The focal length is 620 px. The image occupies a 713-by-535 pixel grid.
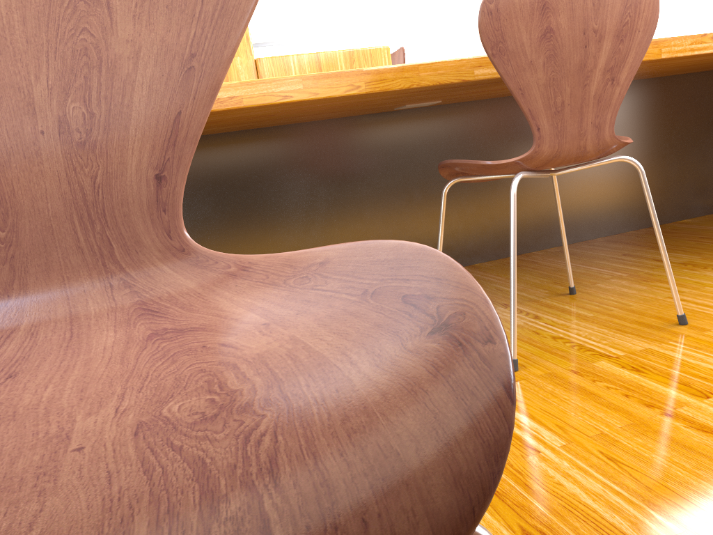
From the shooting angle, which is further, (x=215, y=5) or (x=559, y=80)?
(x=559, y=80)

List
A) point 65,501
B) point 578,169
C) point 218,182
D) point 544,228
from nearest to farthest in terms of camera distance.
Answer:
point 65,501, point 578,169, point 218,182, point 544,228

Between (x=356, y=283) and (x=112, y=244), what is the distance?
174mm

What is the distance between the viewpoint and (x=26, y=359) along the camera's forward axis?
329 millimetres

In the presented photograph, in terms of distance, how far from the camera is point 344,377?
0.21m

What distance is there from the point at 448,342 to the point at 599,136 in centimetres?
114

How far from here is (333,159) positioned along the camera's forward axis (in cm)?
197

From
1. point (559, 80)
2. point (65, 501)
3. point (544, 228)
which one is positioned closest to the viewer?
point (65, 501)

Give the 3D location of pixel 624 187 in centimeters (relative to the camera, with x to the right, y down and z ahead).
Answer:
(101, -30, 233)

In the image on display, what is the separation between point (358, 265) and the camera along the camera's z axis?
1.10 ft

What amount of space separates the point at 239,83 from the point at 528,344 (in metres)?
0.79

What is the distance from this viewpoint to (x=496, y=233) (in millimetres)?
2185

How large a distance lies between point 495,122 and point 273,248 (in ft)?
2.88

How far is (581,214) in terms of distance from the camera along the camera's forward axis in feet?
7.49

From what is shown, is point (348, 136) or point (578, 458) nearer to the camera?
point (578, 458)

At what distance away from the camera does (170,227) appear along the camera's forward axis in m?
0.40

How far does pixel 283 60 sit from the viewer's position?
6.88 feet

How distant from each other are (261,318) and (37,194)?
0.56ft

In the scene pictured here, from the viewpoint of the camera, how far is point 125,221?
39cm

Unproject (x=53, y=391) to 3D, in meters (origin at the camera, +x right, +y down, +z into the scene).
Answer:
(-0.14, 0.06, 0.28)

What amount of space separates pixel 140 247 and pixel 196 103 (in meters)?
0.10

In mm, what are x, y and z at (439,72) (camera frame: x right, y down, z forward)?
(171, -399, 1266)
